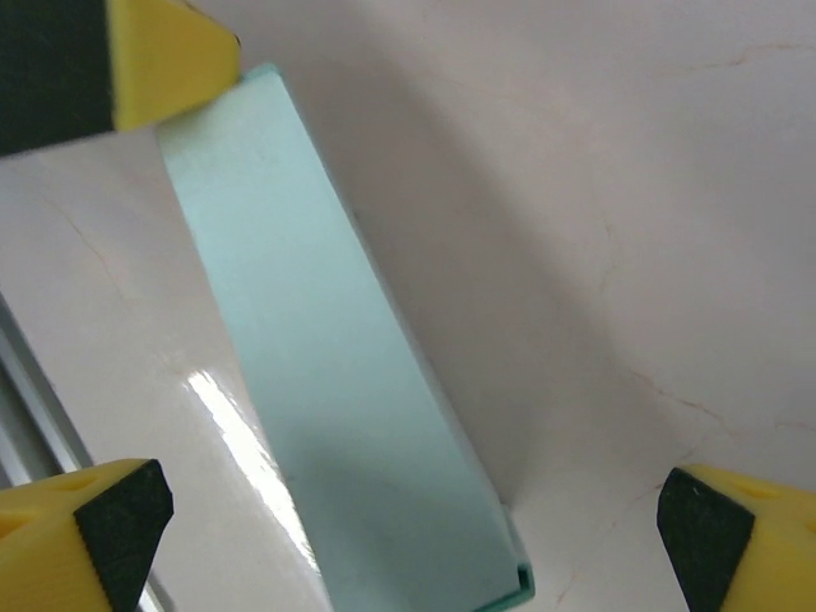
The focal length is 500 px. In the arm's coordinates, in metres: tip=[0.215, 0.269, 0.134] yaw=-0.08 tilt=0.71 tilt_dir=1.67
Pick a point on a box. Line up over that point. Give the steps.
Box: pixel (325, 394)
Spot straight below the gripper: (424, 476)
Gap right in the image ≈ -0.023 m
Gap up in the image ≈ 0.017 m
Image right, in the arm's axes = (cos(yaw), sin(yaw)) = (cos(-0.08), sin(-0.08)) = (0.997, -0.080)
Image up, in the arm's axes = (-sin(yaw), cos(yaw)) = (0.080, 0.997)
Move = gap right · image right + gap up · image up = -0.023 · (0.997, -0.080) + 0.017 · (0.080, 0.997) = (-0.022, 0.019) m
New position = tip + move = (0.215, 0.269) + (-0.022, 0.019) = (0.193, 0.288) m
Length of the move = √((-0.022)² + 0.019²) = 0.029 m
Already lined up (within 0.02 m)? 0.029 ≥ 0.02, so no
